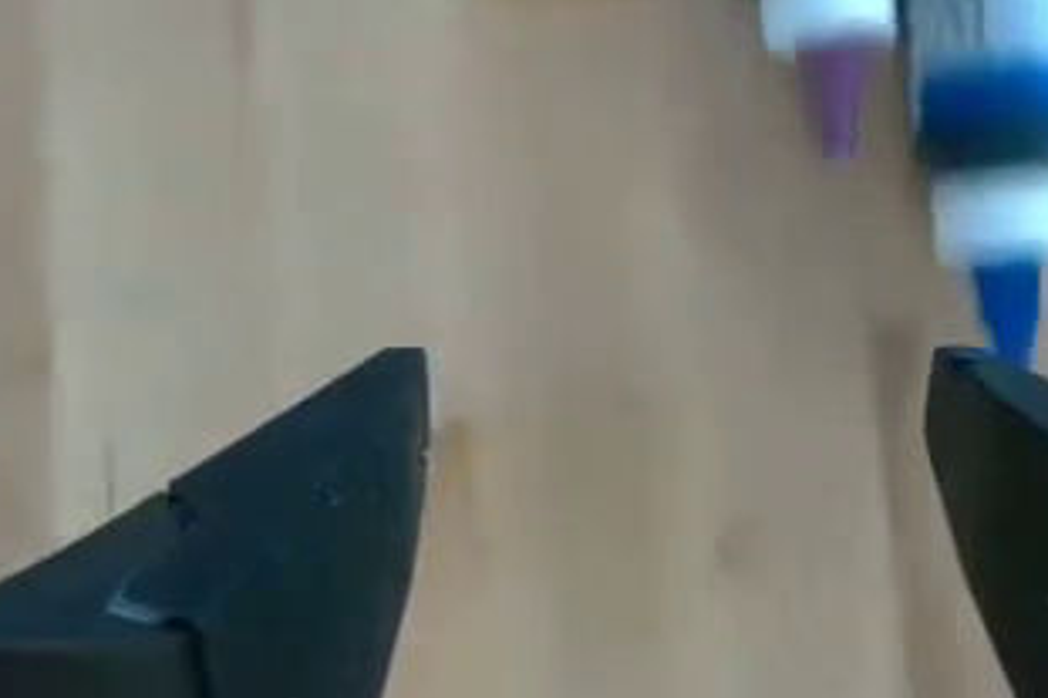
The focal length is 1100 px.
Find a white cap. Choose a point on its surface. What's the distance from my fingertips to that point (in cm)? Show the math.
Where the fingertips would meet: pixel (708, 412), depth ≈ 10.9 cm
White cap: pixel (1005, 207), depth ≈ 22.3 cm
Ahead = object depth - fingertip depth = 22.3 - 10.9 = 11.4 cm
Right of the fingertips ≈ 7.1 cm
Down from the fingertips ≈ -2.2 cm
Straight-line distance = sqrt(ahead^2 + right^2 + down^2) = sqrt(11.4^2 + 7.1^2 + (-2.2)^2) = 13.6 cm
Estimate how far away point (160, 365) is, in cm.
24.1
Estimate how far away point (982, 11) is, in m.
0.225
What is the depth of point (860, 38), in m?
0.231
